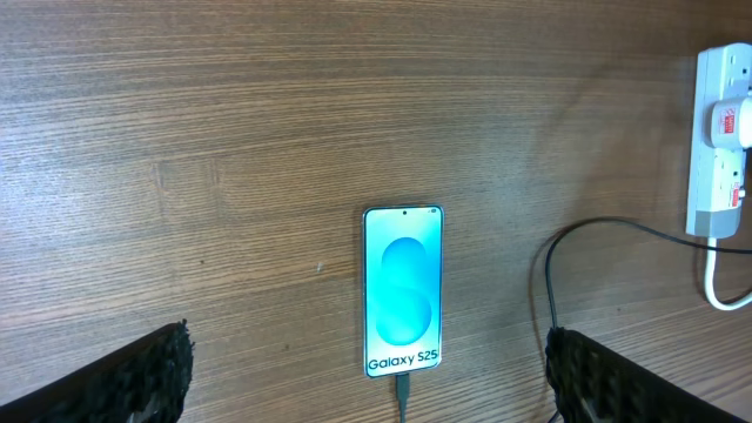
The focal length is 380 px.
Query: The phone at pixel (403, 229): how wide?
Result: That'd be about 67 mm.
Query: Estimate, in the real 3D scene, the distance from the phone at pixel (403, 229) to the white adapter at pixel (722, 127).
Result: That's roughly 351 mm.
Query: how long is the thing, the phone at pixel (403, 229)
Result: It's 143 mm long.
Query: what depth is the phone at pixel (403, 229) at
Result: Somewhere near 312 mm.
